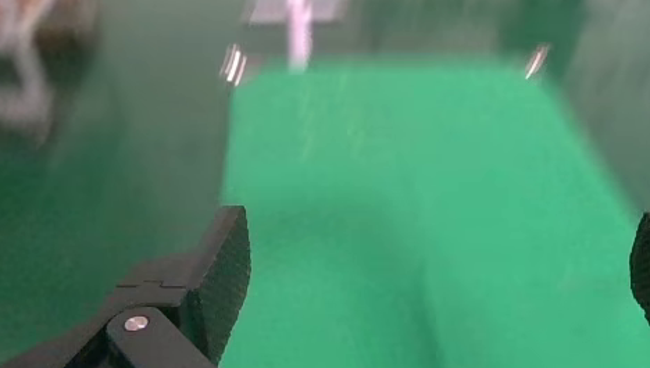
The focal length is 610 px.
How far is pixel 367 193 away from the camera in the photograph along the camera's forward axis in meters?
0.749

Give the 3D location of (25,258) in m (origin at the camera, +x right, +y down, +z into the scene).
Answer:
(-0.645, 0.164, 1.410)

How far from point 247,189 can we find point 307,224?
101mm

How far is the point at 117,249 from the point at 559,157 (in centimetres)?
101.4

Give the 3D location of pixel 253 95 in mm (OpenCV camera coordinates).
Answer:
(-103, -133, 929)

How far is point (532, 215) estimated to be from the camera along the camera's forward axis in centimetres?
69.1

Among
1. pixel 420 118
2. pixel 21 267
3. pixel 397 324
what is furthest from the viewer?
pixel 21 267

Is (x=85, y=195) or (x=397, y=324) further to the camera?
(x=85, y=195)

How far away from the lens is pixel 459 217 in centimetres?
70.3

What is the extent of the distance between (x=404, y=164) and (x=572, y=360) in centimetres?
32.8

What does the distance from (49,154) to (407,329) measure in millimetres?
1341

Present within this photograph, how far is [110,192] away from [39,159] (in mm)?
251

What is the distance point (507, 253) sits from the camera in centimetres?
65.5

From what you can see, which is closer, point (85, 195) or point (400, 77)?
point (400, 77)

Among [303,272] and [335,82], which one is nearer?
[303,272]

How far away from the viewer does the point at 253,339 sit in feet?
2.025

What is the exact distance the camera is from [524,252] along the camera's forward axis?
654 millimetres

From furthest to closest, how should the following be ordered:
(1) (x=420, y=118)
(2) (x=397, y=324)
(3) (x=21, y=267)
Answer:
(3) (x=21, y=267) > (1) (x=420, y=118) > (2) (x=397, y=324)

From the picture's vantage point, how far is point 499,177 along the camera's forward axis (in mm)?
744

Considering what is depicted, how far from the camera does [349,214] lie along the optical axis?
2.380 feet

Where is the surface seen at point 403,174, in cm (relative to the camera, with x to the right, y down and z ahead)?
(10.1, -1.2, 76.7)

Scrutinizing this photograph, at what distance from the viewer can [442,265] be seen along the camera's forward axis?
0.653m

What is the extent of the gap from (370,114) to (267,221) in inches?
9.26
